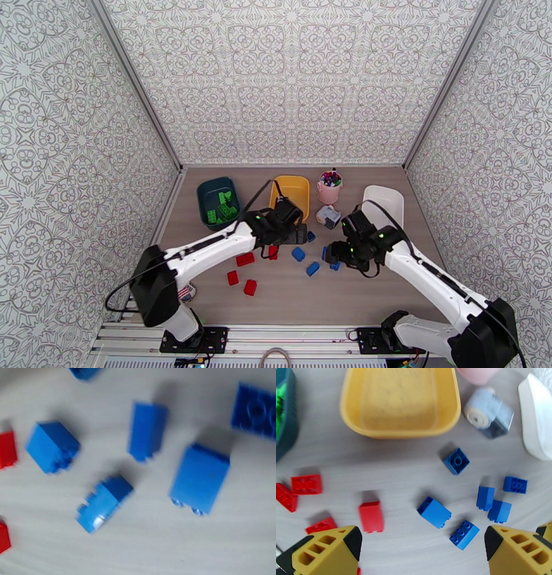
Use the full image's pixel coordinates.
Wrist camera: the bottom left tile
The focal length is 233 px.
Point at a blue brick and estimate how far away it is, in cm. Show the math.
Location: (200, 478)
Endpoints: (178, 470), (219, 488)
Size in pixels = √((219 - 178)² + (488 - 470)²) = 45 px
Actual size ≈ 3.0 cm
Distance = focal length · actual size / size in pixels = 233 · 3.0 / 45 = 15.5 cm
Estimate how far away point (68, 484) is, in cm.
22.4
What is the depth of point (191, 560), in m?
0.206
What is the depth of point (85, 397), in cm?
19.1
